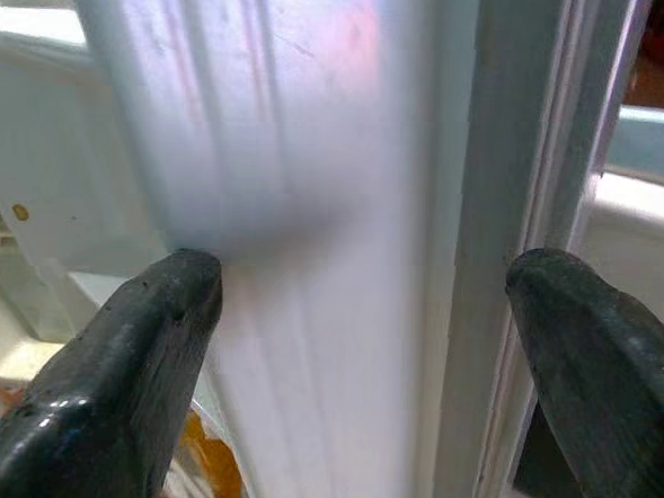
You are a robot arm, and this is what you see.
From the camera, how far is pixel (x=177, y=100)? Around 3.8 in
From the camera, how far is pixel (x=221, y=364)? Around 5.9 in
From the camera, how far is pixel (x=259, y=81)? Around 3.8 in
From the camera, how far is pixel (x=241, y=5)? Around 3.4 in
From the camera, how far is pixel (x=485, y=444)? Around 8.1 in
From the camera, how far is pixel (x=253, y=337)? Around 5.5 in
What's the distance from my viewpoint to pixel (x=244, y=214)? Around 4.3 in
